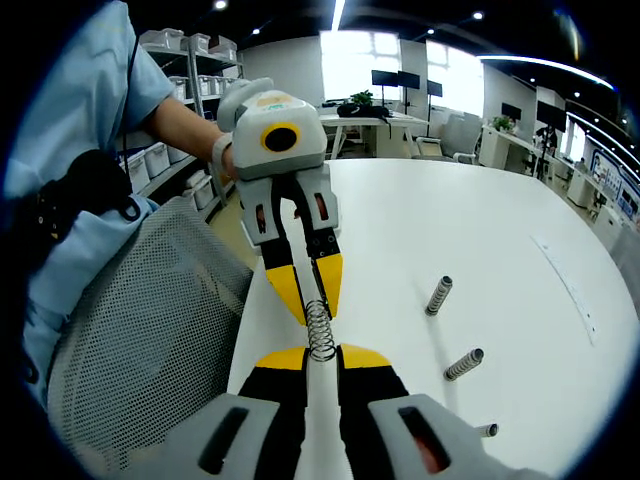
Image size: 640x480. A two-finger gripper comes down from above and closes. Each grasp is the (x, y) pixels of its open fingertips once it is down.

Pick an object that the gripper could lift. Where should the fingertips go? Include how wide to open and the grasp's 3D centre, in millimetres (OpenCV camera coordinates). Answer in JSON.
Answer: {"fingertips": [[419, 307], [455, 289]], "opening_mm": 58, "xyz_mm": [130, 59, 208]}

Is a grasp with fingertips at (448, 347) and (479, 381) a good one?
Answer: Yes

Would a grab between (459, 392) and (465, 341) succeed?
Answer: Yes

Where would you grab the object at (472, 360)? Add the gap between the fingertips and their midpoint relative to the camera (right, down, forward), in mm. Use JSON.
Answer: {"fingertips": [[460, 346], [465, 386]], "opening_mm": 44, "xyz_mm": [133, 115, 143]}

